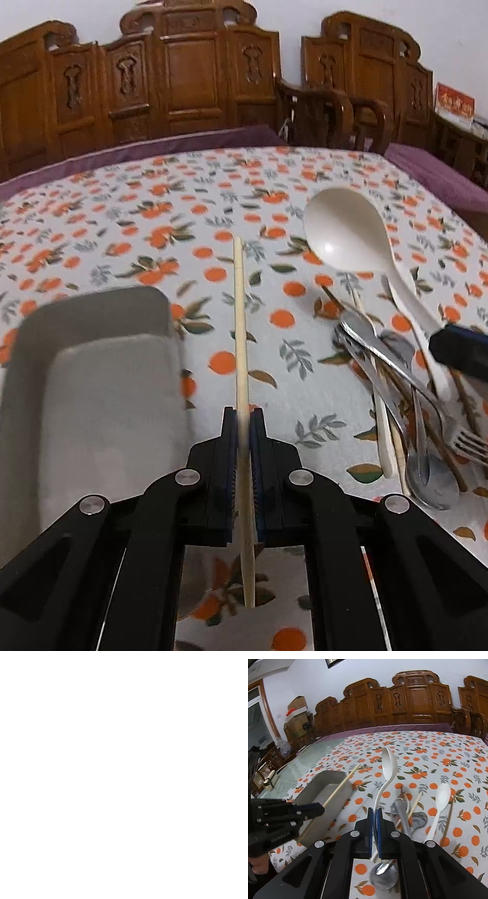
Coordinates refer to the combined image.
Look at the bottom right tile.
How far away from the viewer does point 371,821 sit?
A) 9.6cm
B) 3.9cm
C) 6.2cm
A
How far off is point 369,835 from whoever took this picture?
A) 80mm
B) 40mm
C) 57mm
A
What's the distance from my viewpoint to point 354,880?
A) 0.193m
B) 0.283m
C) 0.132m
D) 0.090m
C
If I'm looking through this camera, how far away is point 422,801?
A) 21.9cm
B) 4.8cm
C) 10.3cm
A
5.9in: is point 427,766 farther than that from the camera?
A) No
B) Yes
B
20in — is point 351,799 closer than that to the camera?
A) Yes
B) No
A
